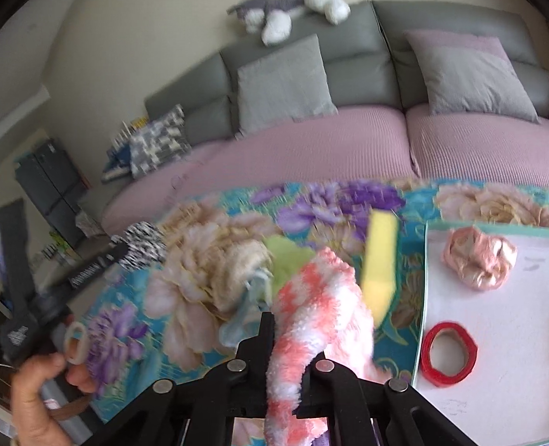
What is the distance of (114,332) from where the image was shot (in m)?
0.323

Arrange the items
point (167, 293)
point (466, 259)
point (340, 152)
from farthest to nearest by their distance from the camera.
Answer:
point (340, 152) → point (167, 293) → point (466, 259)

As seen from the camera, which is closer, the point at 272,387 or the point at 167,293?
the point at 272,387

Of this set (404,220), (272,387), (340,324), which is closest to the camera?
(272,387)

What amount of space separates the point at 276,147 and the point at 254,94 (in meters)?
0.365

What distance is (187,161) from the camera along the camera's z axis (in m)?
1.031

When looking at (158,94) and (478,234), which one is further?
(158,94)

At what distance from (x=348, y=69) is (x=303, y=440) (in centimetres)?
100.6

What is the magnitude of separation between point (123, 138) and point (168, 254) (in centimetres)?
186.8

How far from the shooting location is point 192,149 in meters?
1.167

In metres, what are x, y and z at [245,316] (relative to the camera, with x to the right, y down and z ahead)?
(-0.029, 0.089, 0.214)

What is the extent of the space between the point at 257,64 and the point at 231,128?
1.211ft

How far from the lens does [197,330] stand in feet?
0.900

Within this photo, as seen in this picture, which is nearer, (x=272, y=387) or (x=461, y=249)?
(x=272, y=387)

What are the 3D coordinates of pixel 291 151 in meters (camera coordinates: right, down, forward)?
(0.041, -0.180, 0.583)

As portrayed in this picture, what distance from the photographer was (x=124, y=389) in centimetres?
22.6

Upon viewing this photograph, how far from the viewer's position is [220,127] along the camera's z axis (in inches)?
44.79

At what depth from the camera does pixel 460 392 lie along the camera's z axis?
0.361 ft

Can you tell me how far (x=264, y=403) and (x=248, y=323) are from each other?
157 mm

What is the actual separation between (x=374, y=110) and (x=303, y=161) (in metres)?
0.416

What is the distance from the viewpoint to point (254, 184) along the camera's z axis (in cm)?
52.9

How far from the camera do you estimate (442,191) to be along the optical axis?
0.292 meters

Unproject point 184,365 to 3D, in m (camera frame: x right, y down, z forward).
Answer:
(-0.112, 0.170, 0.237)
